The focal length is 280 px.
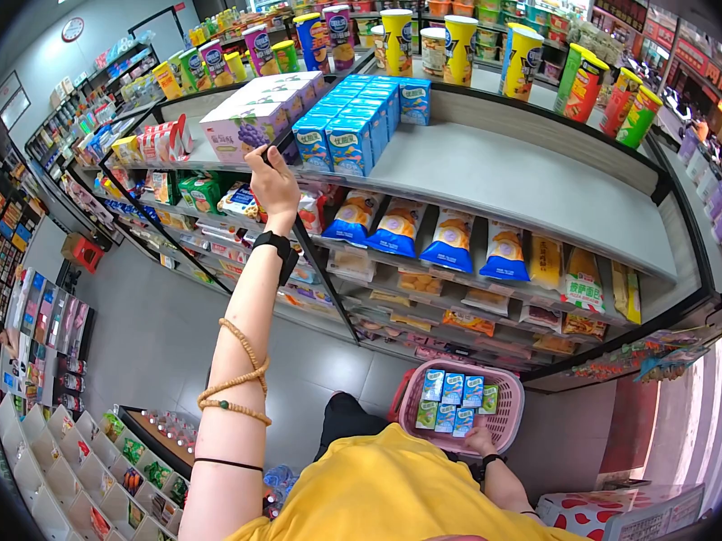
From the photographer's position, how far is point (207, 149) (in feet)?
2.11

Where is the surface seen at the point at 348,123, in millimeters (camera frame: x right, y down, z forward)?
(-21, -248, 423)

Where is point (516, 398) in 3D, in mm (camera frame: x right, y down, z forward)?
(536, 450, 780)

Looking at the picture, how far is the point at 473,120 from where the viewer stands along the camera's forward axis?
0.56 meters

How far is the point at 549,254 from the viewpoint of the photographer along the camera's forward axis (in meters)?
0.53

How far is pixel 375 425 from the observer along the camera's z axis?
2.489 ft

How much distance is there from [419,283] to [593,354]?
35.00 inches

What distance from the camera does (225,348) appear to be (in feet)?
0.99

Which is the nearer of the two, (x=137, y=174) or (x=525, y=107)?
(x=525, y=107)

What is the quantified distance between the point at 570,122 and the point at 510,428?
95.7 cm

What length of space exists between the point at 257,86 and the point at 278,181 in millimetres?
317

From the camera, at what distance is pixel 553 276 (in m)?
0.52

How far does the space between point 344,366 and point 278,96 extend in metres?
1.58

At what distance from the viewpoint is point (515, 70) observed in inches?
16.55

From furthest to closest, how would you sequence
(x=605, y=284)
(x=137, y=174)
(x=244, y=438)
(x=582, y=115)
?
(x=137, y=174), (x=605, y=284), (x=582, y=115), (x=244, y=438)

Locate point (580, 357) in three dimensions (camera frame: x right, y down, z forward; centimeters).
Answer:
(96.4, 39.3, 89.5)

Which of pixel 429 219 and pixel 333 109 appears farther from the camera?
pixel 429 219

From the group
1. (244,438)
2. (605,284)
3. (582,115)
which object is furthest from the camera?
(605,284)

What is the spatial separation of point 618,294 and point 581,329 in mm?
172

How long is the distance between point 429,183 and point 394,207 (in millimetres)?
149

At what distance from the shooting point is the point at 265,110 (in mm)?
436

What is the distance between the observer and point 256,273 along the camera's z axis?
1.212 ft

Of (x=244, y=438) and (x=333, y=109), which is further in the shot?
(x=333, y=109)
